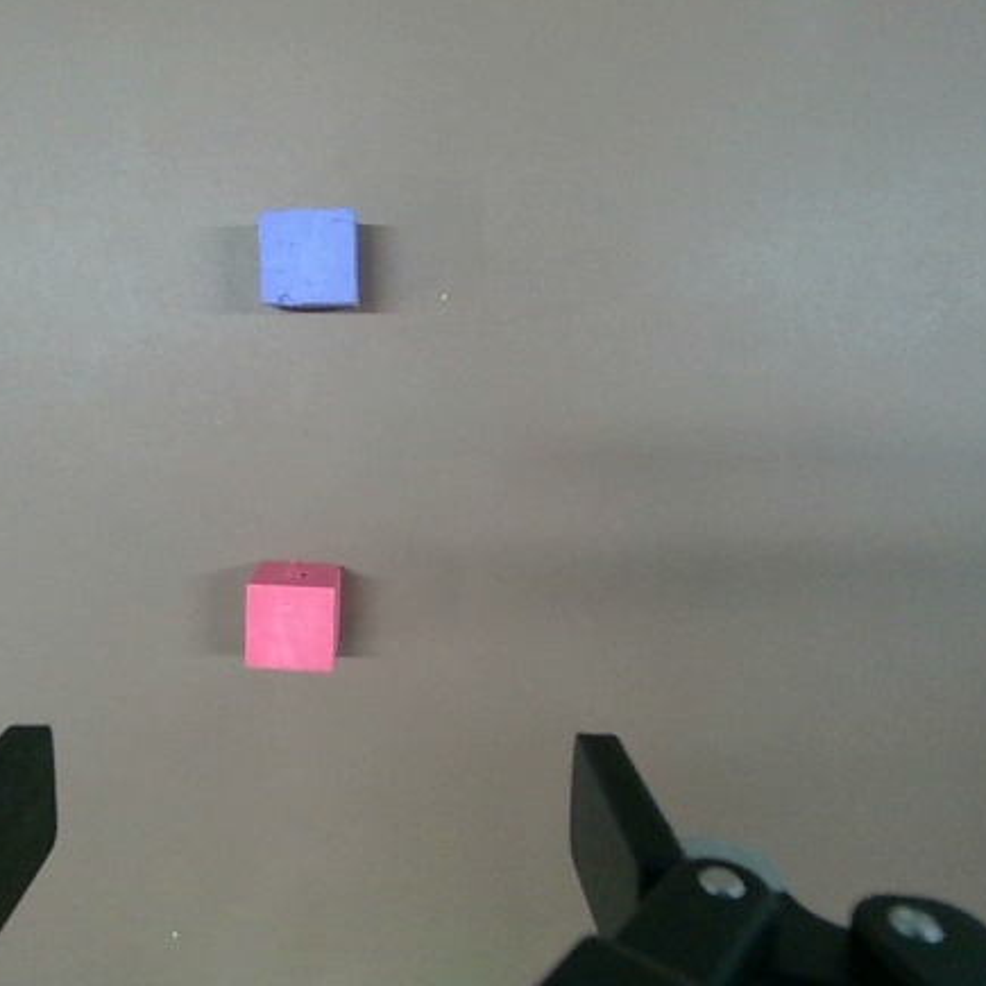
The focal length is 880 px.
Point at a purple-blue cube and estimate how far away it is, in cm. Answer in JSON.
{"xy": [309, 243], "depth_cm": 55.9}
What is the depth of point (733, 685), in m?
0.647
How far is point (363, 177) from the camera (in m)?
0.609
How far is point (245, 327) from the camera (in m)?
0.624
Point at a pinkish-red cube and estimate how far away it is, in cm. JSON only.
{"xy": [295, 599], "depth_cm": 58.9}
